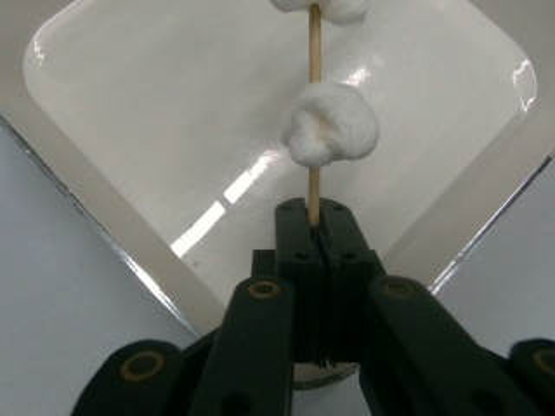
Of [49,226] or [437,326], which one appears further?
[49,226]

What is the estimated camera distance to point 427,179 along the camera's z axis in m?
0.12

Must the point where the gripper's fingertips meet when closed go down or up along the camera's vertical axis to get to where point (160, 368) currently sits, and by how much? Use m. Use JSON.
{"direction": "down", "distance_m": 0.017}

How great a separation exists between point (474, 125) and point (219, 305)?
10.1 cm

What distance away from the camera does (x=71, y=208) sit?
0.11 m

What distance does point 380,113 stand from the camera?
12.5 centimetres

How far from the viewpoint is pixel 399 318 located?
0.205 feet

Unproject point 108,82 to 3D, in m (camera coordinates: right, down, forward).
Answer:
(-0.054, -0.040, 0.119)

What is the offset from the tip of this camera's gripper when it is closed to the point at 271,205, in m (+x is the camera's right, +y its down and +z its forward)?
(-0.009, -0.008, 0.002)

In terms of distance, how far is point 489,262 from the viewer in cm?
12.0

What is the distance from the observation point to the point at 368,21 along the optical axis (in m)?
0.13

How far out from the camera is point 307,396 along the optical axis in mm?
108

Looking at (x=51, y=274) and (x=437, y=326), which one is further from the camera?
(x=51, y=274)

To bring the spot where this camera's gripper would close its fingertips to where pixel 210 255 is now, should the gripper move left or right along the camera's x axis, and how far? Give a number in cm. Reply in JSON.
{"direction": "left", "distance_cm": 2.7}

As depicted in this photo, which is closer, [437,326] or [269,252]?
[437,326]

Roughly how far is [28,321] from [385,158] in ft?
0.39

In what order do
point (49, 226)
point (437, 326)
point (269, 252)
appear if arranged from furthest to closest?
1. point (49, 226)
2. point (269, 252)
3. point (437, 326)

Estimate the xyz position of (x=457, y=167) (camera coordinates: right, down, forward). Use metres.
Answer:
(0.058, -0.013, 0.123)

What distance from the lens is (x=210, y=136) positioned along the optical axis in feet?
0.39

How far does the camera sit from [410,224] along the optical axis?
0.388 feet

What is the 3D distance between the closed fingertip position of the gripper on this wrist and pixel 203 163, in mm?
37

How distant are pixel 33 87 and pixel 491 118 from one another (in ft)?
0.49

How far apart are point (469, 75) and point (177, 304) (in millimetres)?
120

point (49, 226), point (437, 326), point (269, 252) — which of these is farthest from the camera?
point (49, 226)

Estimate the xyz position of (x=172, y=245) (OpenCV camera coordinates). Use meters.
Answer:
(-0.031, 0.011, 0.111)

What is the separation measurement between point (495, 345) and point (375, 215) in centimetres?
5.3

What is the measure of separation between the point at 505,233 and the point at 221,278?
92 millimetres
